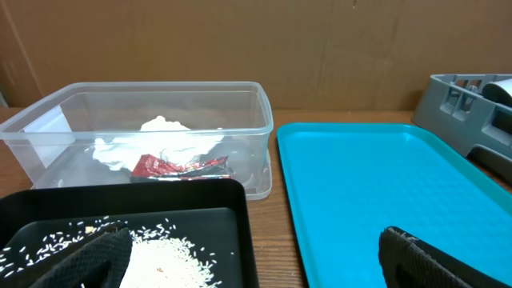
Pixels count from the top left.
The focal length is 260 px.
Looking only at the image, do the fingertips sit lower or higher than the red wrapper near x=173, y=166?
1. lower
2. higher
1
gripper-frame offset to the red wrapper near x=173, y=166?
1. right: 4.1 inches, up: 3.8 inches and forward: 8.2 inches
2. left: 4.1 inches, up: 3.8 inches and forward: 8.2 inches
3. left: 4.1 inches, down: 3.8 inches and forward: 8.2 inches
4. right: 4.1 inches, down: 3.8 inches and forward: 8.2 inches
3
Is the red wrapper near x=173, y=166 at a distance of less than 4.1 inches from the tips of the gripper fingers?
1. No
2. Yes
1
